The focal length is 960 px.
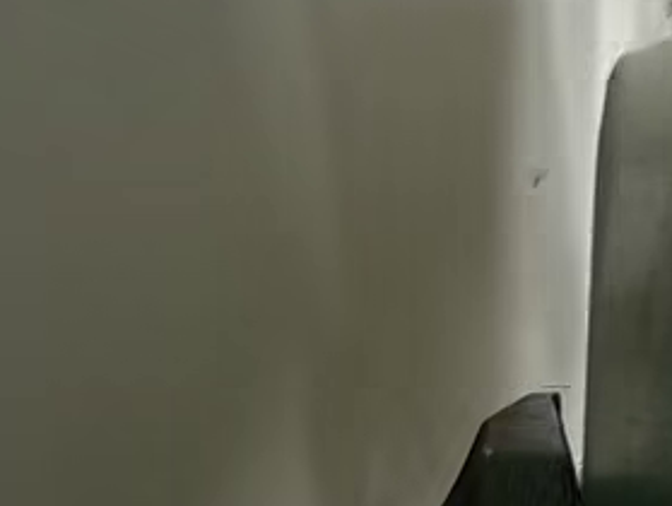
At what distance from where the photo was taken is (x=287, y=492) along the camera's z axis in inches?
4.10

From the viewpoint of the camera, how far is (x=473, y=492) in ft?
0.231

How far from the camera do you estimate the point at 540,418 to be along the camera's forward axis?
81 millimetres

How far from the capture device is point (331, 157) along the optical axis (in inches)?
4.47

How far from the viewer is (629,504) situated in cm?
6.2
